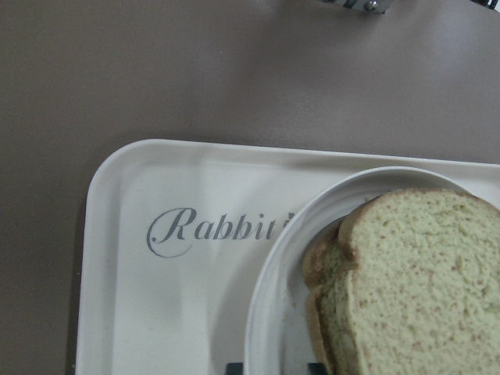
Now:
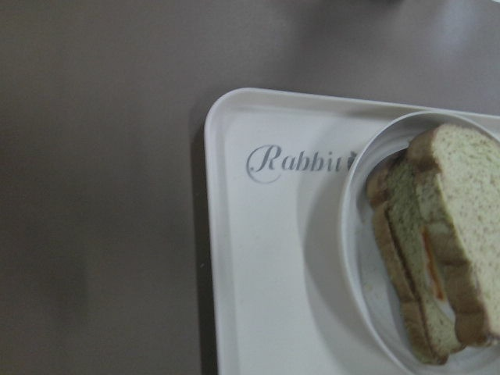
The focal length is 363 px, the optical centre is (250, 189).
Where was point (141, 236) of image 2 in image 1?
out of view
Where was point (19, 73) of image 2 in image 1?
out of view
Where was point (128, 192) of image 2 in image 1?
out of view
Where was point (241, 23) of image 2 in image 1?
out of view
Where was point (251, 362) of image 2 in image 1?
out of view
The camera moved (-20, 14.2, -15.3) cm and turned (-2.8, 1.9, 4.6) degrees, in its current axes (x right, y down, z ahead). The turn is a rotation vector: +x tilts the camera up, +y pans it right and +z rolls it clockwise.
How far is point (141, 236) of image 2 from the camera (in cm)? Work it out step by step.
In image 1: out of view, so can't triangulate
Estimated depth ≈ 24.8 cm
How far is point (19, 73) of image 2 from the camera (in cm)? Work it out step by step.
In image 1: out of view, so can't triangulate
Estimated depth ≈ 24.1 cm
